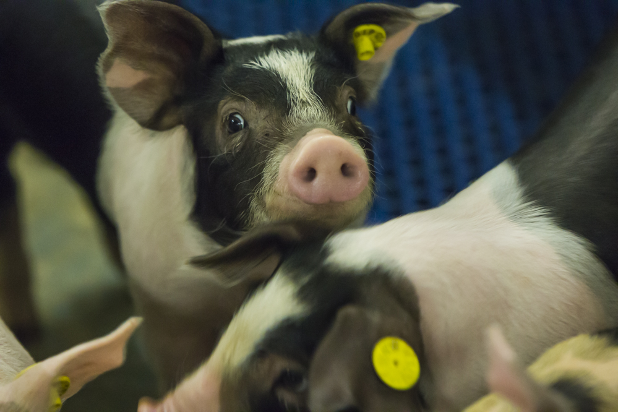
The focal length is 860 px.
the yellow ear tag at column 396, row 363 grasp width - 2.8cm
the yellow ear tag at column 396, row 363 range from camera - 42.4cm
